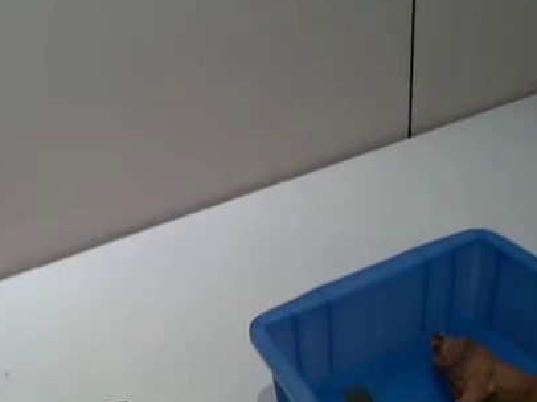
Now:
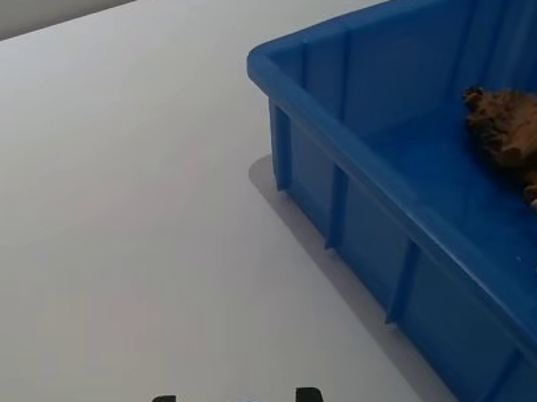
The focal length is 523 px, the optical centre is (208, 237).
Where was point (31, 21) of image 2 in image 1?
[80, 245]
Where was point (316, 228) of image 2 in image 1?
out of view
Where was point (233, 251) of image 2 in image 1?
out of view
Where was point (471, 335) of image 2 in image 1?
out of view
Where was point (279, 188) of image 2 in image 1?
out of view
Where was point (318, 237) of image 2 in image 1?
out of view
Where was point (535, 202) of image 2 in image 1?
out of view
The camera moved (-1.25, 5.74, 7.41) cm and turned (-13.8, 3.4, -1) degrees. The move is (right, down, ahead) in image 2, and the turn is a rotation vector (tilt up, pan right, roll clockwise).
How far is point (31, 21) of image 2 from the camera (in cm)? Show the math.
Match in image 1: (80, 245)
Lens distortion: small
Corrected for the turn = (80, 245) rotated by (13.8, -3.4, 1) degrees = (44, 113)
Disparity in y = 113 − 21 = 92 px
Pixels from centre = 113 − 237 = -124 px
Depth = (focal length × move down − pixels from centre × move ahead) ÷ disparity = (523 × 5.74 − (-124) × 7.41) ÷ 92 = (3002.02 − (-918.84)) ÷ 92 = 3920.86 ÷ 92 = 42.6 cm
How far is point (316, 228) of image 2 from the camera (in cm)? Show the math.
Match in image 1: out of view, so can't triangulate
Estimated depth ≈ 25.5 cm
